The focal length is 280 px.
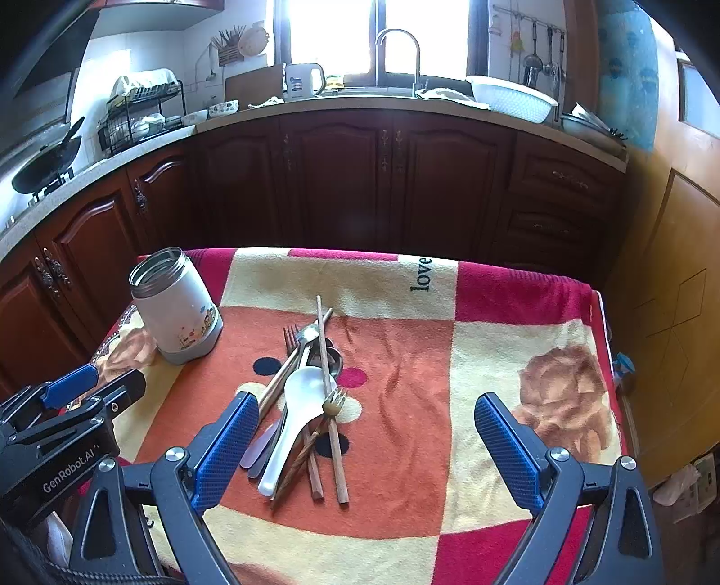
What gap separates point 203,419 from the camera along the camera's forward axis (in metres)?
0.264

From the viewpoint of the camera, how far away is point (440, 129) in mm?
730

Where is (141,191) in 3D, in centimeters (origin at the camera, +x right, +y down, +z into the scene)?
(-77.6, -44.9, 66.0)

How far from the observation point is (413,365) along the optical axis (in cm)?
32.1

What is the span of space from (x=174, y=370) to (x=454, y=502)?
369 mm

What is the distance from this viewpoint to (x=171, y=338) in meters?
0.288

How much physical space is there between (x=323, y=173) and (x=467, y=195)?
0.534 meters

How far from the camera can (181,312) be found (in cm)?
28.0

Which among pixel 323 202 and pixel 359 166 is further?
pixel 323 202

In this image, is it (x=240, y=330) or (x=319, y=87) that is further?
(x=319, y=87)

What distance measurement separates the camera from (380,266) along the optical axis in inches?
14.88

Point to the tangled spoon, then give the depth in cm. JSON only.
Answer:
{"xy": [293, 419], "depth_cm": 25.7}

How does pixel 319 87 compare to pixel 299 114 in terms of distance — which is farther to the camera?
pixel 319 87

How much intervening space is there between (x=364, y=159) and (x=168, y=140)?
764mm

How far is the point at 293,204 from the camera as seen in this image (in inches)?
40.70

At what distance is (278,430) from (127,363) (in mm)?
287

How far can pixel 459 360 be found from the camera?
0.323m

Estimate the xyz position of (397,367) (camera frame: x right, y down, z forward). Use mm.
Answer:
(40, 56, 319)
